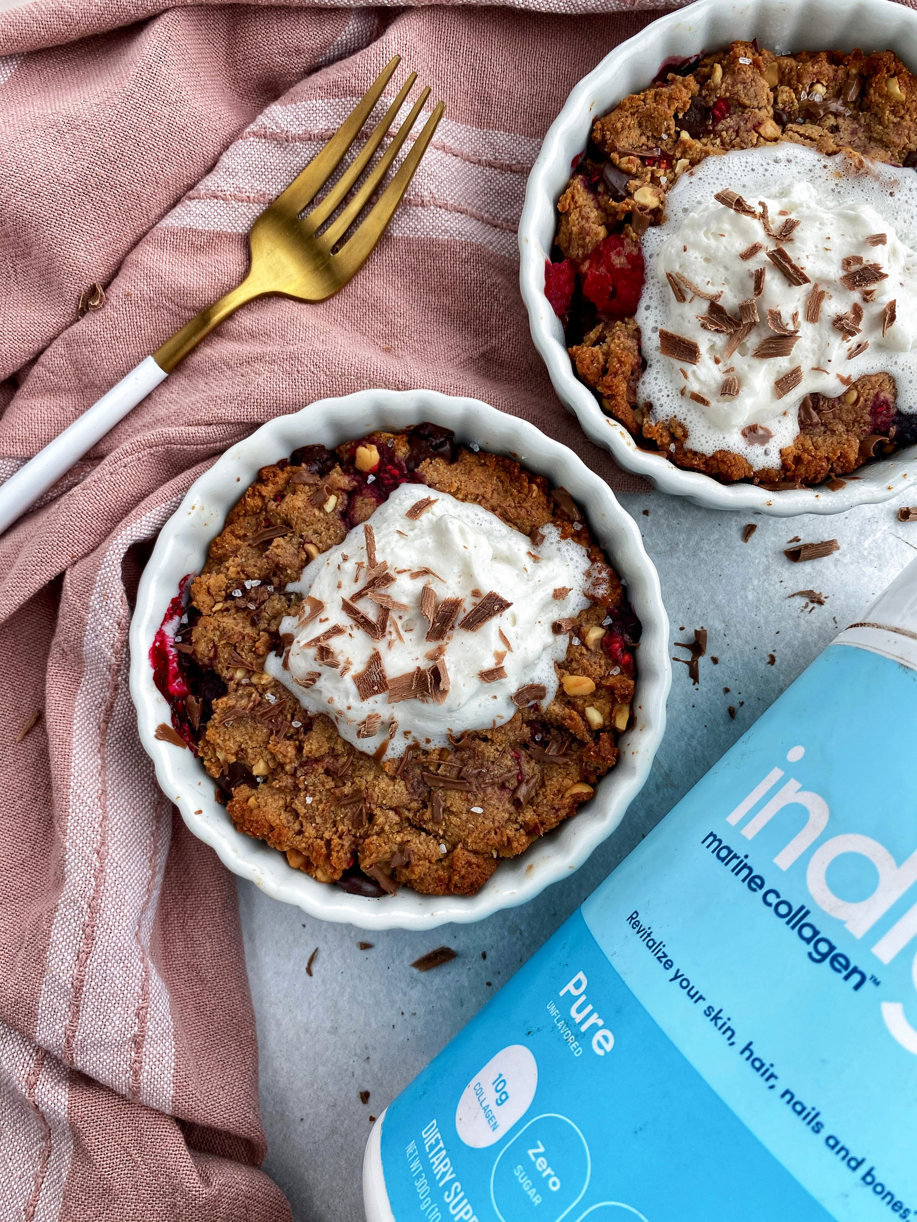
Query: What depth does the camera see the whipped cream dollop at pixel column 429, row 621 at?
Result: 259 mm
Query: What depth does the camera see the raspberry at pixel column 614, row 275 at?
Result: 281 mm
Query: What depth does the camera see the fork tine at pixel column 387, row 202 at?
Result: 295 mm
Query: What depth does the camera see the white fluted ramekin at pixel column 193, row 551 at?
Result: 282 mm
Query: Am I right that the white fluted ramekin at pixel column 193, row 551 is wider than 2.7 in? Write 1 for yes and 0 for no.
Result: 1
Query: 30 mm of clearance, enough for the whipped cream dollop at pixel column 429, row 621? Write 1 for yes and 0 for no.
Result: 0
